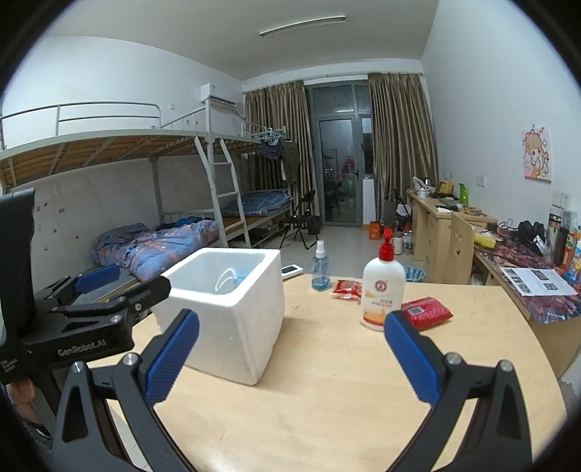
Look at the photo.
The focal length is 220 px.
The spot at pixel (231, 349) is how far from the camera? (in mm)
approximately 262 millimeters
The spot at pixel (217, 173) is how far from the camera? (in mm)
approximately 3348 millimeters
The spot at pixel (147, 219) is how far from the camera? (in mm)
approximately 2221 millimeters
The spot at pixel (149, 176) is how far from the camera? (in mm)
approximately 2179 millimeters
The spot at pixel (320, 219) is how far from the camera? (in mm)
approximately 3741 millimeters
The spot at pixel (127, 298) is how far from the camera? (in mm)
approximately 115 millimeters
